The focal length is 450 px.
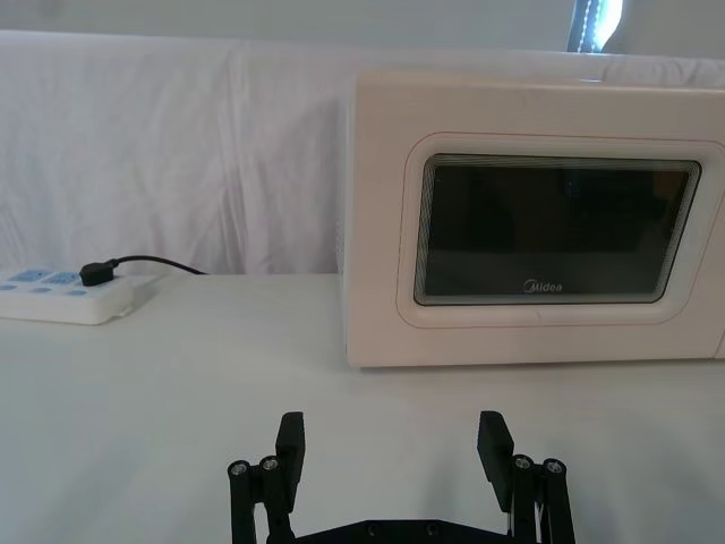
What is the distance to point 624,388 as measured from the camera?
0.39 m

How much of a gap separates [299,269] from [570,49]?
2.143 ft

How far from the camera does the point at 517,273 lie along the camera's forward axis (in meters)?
0.38

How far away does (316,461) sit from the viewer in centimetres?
30.3

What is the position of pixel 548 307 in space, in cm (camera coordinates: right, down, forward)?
(15.8, 3.1, 39.0)

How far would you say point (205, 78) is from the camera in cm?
58.6

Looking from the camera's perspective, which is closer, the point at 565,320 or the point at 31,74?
the point at 565,320

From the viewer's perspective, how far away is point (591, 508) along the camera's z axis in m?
0.27

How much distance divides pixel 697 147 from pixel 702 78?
45.0cm

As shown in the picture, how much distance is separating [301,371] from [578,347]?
25.1 cm

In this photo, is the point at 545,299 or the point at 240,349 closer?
the point at 545,299

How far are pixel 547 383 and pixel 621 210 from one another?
160mm

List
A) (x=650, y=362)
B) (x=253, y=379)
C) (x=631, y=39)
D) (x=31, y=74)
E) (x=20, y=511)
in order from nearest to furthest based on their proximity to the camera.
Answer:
(x=20, y=511)
(x=253, y=379)
(x=650, y=362)
(x=31, y=74)
(x=631, y=39)

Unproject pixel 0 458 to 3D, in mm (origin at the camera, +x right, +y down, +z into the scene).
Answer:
(-244, 124, 297)

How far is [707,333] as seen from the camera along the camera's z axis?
16.40 inches

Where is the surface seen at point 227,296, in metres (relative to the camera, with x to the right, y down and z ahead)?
(-0.171, 0.030, 0.549)

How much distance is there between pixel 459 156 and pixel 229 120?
0.40 m

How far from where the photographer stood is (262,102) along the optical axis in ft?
1.99

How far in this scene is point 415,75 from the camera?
0.31m

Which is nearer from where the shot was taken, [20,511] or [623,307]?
[20,511]

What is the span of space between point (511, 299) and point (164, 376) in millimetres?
308

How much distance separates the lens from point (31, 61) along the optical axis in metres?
0.55

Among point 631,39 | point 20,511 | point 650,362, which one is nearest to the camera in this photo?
point 20,511
